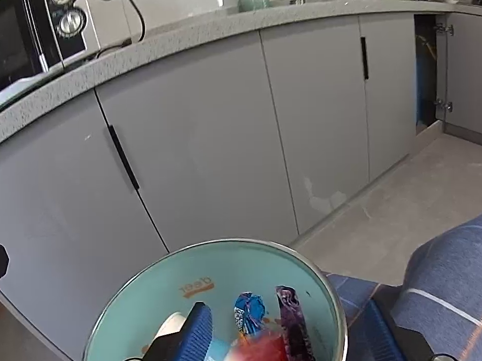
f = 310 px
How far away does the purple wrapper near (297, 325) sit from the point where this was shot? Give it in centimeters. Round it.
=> 29
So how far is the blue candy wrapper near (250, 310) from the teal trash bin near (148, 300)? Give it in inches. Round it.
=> 4
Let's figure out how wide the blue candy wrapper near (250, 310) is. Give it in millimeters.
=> 34
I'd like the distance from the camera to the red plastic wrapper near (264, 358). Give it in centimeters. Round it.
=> 30
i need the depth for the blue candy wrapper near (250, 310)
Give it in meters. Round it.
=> 0.32
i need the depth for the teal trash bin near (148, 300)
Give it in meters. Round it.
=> 0.30
